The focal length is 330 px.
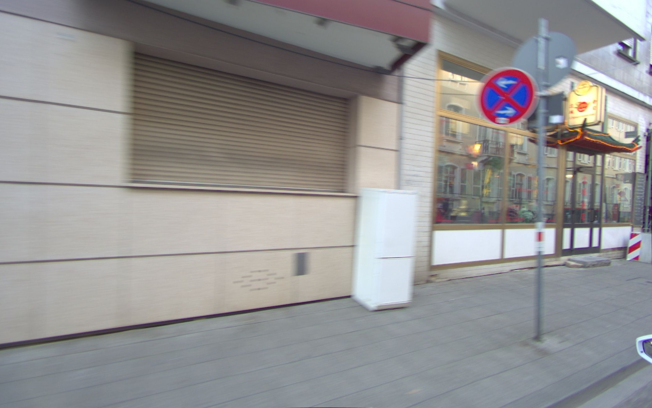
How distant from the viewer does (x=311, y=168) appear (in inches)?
183

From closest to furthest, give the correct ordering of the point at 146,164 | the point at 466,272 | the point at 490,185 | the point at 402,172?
the point at 146,164
the point at 402,172
the point at 466,272
the point at 490,185

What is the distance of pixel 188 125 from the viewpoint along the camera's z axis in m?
3.79

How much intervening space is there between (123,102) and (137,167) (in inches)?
24.8

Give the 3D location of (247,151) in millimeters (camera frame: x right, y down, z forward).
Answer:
(-1006, -658, 4149)

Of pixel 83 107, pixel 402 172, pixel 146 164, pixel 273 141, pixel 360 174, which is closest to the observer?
pixel 83 107

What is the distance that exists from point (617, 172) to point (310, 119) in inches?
422

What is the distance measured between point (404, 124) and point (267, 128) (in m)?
2.25

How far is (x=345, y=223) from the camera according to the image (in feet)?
15.2

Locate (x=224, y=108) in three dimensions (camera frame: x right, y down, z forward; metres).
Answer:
(-1.24, -1.12, 3.97)

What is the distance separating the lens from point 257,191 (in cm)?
393

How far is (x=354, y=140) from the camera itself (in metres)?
4.74

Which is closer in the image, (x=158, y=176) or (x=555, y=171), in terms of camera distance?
(x=158, y=176)

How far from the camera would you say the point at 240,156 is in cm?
409

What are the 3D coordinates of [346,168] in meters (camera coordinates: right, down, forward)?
(0.27, -0.53, 4.87)

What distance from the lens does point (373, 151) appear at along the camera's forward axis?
189 inches

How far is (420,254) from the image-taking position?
5.56m

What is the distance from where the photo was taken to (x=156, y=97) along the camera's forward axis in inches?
143

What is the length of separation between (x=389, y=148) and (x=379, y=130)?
12.2 inches

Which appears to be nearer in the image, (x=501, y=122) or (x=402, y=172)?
(x=501, y=122)

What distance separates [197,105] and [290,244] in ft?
6.25

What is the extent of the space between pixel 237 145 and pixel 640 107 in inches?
488
